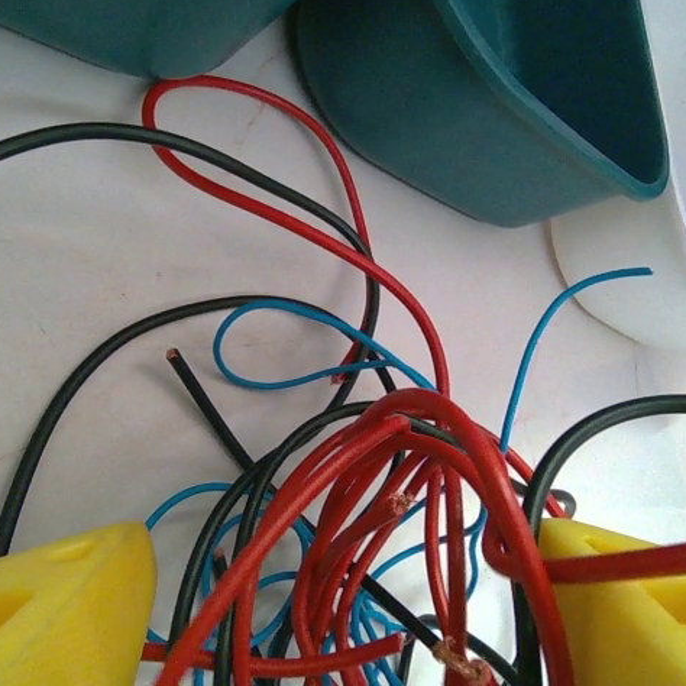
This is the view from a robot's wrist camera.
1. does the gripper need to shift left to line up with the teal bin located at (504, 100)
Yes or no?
No.
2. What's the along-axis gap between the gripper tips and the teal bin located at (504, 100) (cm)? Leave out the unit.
9.9
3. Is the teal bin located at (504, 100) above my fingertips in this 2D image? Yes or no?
Yes.
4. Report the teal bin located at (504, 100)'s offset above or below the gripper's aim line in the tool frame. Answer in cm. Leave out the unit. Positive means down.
-6.3
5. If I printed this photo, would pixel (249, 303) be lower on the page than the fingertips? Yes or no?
No.
